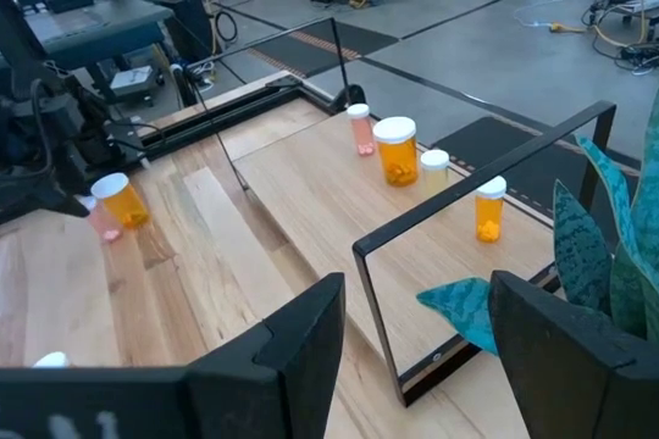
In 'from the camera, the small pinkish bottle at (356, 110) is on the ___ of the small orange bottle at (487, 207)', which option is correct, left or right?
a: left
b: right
a: left
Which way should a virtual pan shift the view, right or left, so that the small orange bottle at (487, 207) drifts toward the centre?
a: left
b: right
b: right
